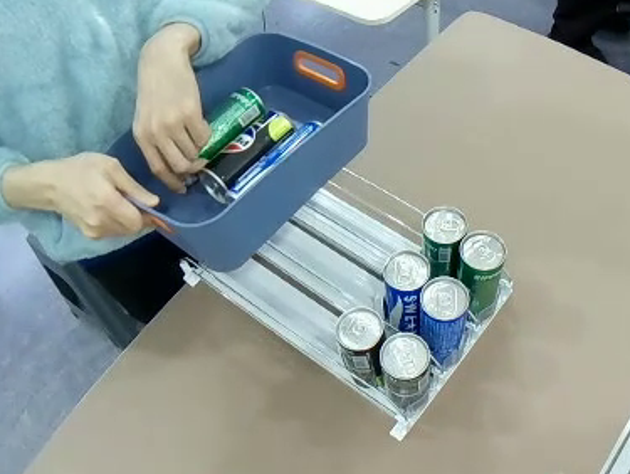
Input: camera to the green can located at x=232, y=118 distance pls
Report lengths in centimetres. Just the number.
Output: 70.3
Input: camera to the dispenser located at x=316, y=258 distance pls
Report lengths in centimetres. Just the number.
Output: 83.0
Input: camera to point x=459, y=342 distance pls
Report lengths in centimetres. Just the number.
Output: 66.1
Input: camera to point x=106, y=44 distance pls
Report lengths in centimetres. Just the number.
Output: 68.8
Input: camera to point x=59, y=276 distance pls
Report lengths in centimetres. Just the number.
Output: 158.6
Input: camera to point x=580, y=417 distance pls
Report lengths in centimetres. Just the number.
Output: 65.3
